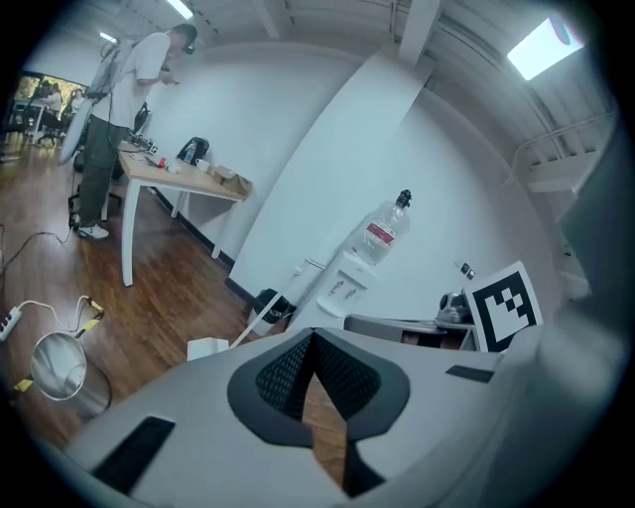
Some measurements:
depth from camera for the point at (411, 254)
118.2 centimeters
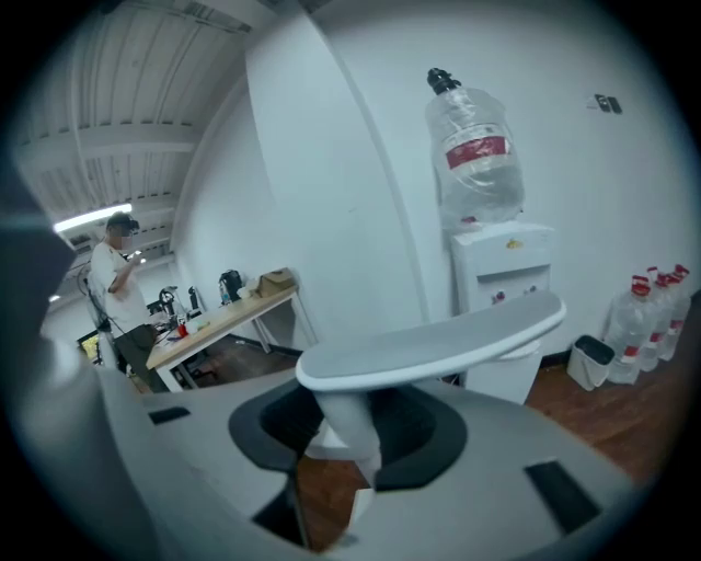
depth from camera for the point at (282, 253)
118.0 centimeters
